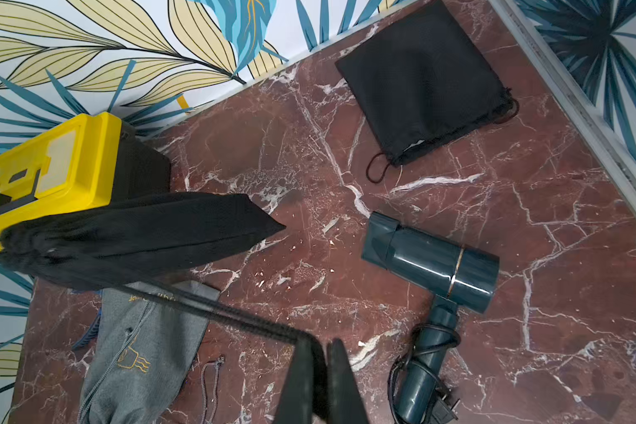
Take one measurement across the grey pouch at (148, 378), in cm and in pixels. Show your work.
Physical span: about 14.0 cm
Opposite edges: (92, 361), (180, 388)
Span in the image = sqrt((180 - 92)^2 + (388 - 361)^2) = 92 px
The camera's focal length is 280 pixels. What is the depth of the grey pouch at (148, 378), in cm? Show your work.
Distance from the camera = focal length * physical span / span in the image = 280 * 14.0 / 92 = 42.6 cm
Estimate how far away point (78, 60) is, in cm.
53.4
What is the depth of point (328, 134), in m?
0.514
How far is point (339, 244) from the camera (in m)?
0.444
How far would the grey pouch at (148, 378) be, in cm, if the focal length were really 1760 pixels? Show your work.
Distance from the camera = focal length * physical span / span in the image = 1760 * 14.0 / 92 = 267.8 cm
